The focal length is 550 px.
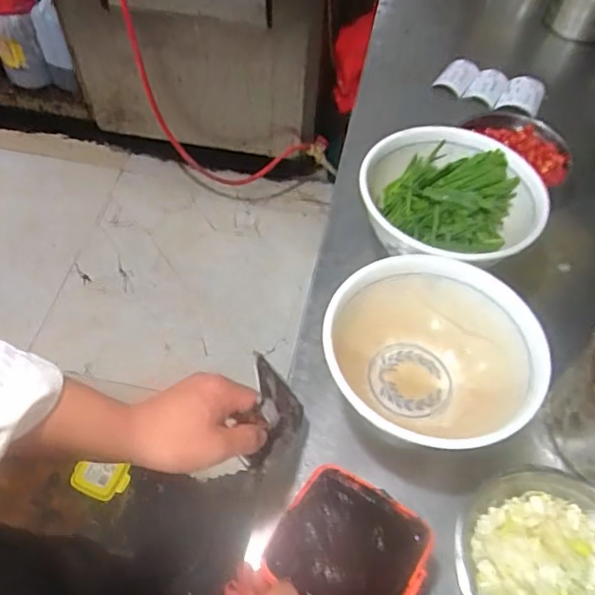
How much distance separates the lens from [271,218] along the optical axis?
73.70 inches

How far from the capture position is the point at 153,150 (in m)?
1.916

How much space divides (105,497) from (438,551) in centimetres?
100.0

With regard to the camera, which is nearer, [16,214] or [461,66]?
[461,66]

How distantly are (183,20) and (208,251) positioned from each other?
0.634 m

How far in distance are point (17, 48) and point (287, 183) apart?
919mm

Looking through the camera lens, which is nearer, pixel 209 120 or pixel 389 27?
pixel 389 27

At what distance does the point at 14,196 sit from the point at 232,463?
124.5cm

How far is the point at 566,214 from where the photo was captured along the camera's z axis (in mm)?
820

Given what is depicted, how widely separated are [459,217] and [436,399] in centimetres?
25.9

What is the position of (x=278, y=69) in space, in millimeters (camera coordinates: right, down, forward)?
(-55, -597, 1529)

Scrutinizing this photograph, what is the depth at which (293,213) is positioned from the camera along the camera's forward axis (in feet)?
6.203

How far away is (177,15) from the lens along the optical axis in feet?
4.894

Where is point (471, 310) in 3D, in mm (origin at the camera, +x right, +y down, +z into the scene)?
(182, 16, 588)

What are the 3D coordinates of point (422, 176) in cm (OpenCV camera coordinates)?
(15.7, -15.1, 72.6)

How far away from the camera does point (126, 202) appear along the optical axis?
5.929 ft

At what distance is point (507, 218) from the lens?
27.30 inches

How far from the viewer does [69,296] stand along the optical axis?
5.556 feet

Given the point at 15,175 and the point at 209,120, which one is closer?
the point at 209,120

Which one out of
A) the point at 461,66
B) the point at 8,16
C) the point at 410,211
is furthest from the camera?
the point at 8,16

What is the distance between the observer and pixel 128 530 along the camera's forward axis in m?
1.216

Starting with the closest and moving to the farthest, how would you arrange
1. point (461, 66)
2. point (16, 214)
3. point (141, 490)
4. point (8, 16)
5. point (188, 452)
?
point (188, 452) < point (461, 66) < point (141, 490) < point (8, 16) < point (16, 214)

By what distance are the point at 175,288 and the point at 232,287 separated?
0.594 feet
